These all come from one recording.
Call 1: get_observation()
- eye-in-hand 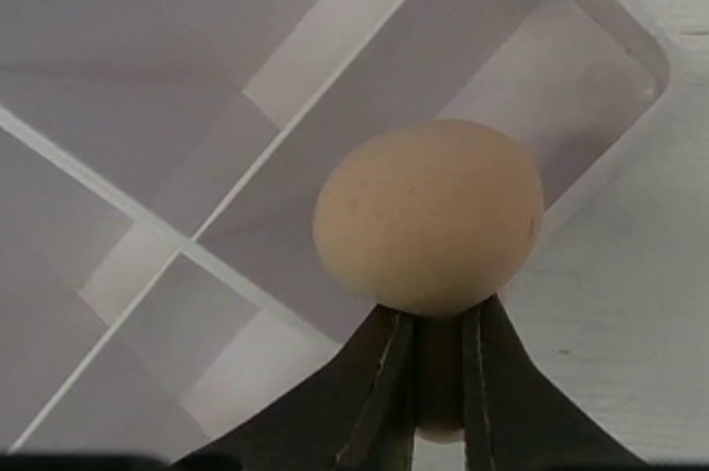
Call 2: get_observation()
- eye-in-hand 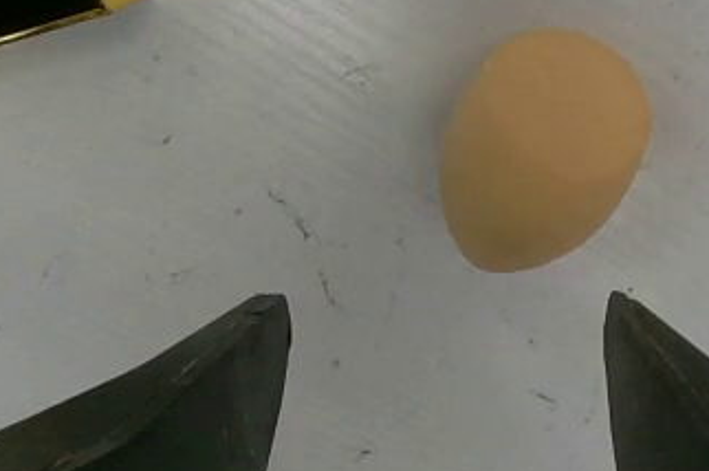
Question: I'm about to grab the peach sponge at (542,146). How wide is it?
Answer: about 1.6 in

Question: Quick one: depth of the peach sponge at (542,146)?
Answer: about 6.7 in

